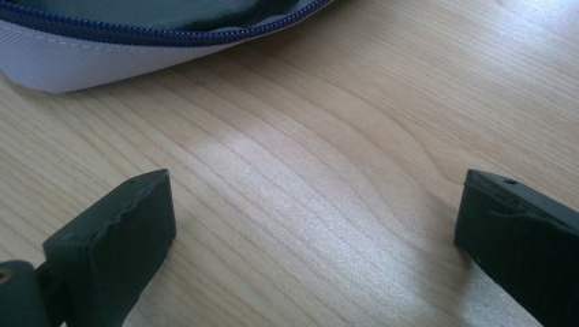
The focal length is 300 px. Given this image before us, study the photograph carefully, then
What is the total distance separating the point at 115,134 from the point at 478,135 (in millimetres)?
140

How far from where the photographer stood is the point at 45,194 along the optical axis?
10.3 centimetres

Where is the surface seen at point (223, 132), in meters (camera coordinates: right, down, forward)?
(-0.025, -0.012, 0.114)

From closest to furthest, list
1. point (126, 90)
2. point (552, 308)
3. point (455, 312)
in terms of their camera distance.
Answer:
point (552, 308), point (455, 312), point (126, 90)

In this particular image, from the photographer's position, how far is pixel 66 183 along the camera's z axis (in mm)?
104

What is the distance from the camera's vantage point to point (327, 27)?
14.1 centimetres

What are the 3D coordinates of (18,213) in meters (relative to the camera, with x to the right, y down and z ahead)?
(-0.091, 0.017, 0.099)

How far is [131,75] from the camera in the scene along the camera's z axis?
115 millimetres

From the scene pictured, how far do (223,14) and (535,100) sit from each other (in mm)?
135

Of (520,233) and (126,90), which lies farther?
(126,90)

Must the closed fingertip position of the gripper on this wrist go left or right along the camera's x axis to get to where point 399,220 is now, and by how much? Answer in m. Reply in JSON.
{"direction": "right", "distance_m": 0.028}

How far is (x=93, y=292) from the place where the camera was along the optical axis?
52mm

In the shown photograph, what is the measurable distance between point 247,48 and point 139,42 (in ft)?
0.167

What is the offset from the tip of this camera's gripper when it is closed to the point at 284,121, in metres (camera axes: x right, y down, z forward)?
(-0.010, -0.023, 0.004)

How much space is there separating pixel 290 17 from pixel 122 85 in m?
0.076

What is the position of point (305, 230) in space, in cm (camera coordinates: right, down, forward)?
(0.5, 2.2, 9.7)

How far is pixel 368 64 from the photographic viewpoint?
13.0 centimetres

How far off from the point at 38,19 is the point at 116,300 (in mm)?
85

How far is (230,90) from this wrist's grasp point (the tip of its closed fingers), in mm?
51

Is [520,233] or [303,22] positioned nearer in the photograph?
[520,233]

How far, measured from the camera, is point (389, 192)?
103 millimetres

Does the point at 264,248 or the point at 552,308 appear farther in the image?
the point at 264,248

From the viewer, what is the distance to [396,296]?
8.8cm

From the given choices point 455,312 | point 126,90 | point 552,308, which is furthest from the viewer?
point 126,90

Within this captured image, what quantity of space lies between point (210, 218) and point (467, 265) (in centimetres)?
8.3

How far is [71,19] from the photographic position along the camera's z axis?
0.088 m

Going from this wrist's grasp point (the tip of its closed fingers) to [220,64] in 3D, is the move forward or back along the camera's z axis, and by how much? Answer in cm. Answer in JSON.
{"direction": "forward", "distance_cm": 1.8}
